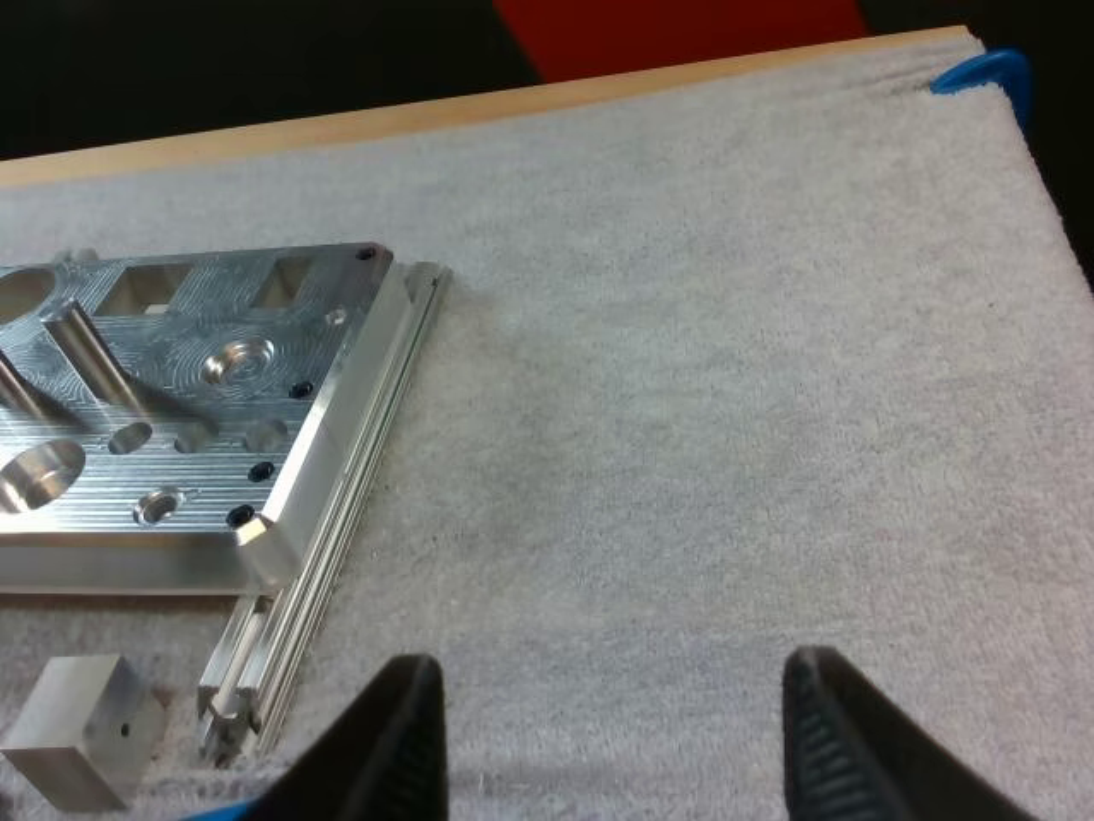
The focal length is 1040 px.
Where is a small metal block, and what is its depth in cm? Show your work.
Location: (86, 734)
Opposite edges: (28, 698), (146, 763)
Size in pixels = √((146 - 28)² + (763 - 698)²) = 135 px
Real size ≈ 4.8 cm
Distance = focal length × real size / size in pixels = 1040 × 4.8 / 135 = 37.0 cm
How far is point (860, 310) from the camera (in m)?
0.489
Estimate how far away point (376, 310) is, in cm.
48.4
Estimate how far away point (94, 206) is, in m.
0.718
